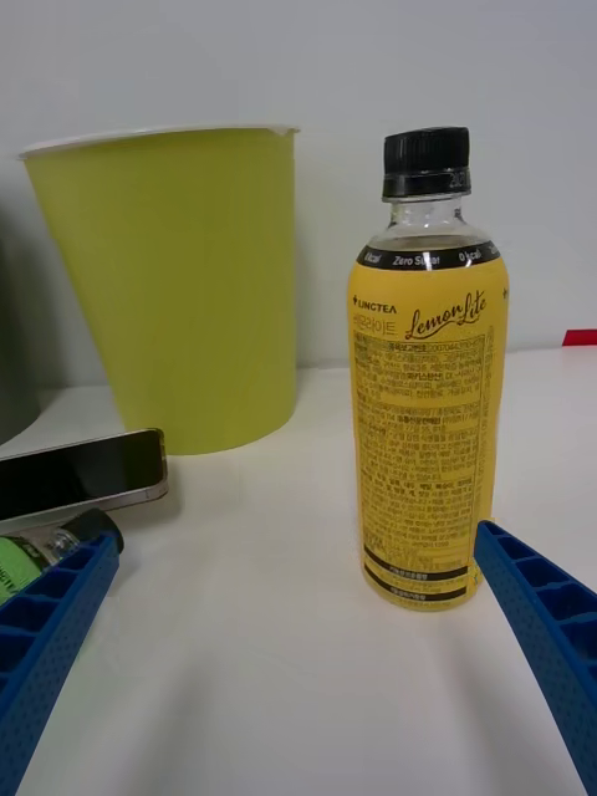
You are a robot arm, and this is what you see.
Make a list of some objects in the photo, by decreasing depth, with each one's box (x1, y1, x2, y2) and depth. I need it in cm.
1. green bucket: [21, 127, 296, 454]; 31.5 cm
2. black smartphone: [0, 429, 168, 532]; 29.8 cm
3. small green bottle: [0, 509, 124, 604]; 21.1 cm
4. yellow tea bottle: [348, 128, 509, 611]; 16.8 cm

